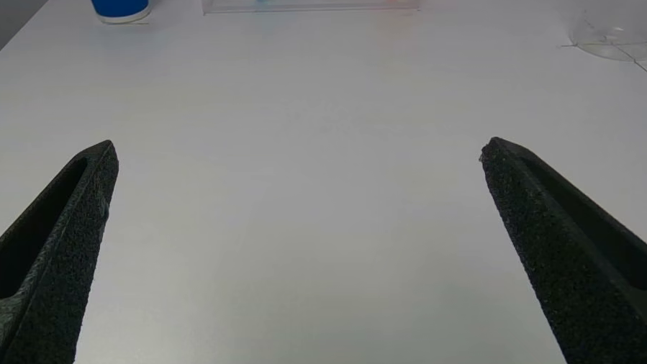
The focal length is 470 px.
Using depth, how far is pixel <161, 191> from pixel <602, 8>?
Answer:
42.0 centimetres
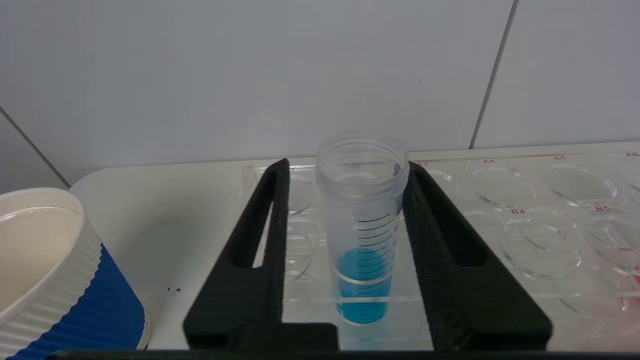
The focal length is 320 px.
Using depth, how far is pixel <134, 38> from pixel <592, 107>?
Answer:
37.0 centimetres
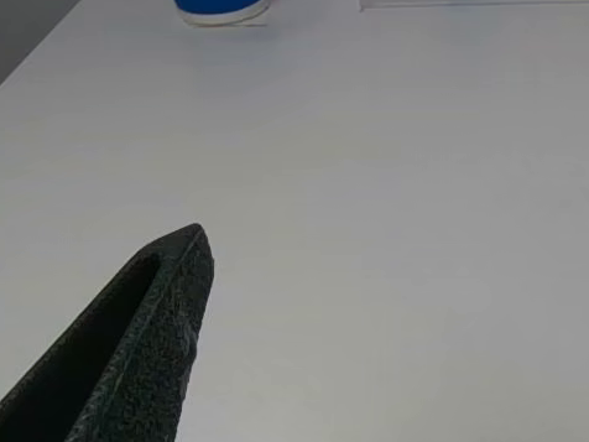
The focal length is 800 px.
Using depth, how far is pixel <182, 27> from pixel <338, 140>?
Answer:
18.3 centimetres
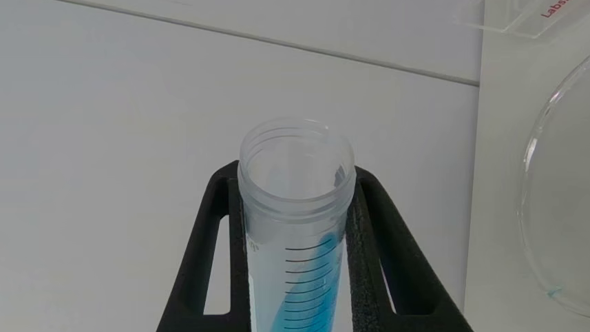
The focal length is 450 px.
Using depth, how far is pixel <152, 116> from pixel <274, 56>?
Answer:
12.5 centimetres
